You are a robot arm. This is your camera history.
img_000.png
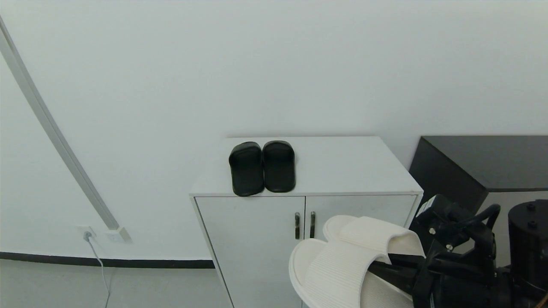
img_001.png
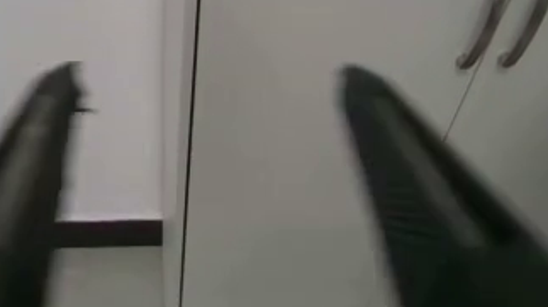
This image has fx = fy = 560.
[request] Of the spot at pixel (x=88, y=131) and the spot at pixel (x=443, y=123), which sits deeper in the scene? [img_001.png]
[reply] the spot at pixel (x=88, y=131)
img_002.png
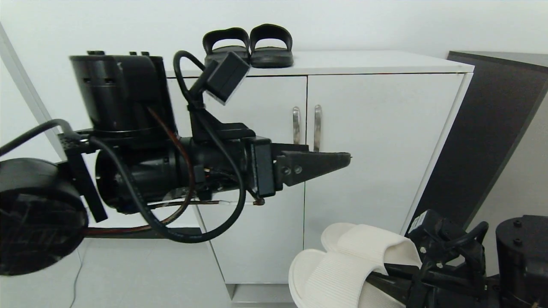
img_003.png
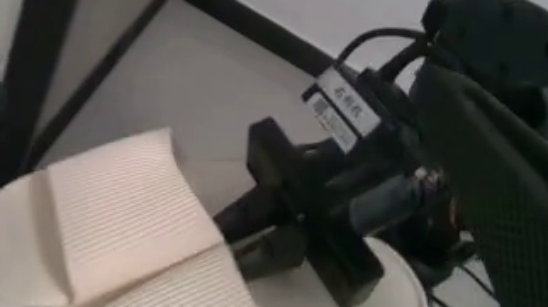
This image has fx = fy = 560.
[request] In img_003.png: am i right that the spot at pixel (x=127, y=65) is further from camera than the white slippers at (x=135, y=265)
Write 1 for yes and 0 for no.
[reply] 1
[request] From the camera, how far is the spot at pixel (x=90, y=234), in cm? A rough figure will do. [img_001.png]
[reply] 85 cm
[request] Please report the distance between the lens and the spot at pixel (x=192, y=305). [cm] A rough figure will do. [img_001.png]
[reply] 63 cm
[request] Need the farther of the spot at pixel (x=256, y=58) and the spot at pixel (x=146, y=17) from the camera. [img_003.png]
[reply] the spot at pixel (x=256, y=58)
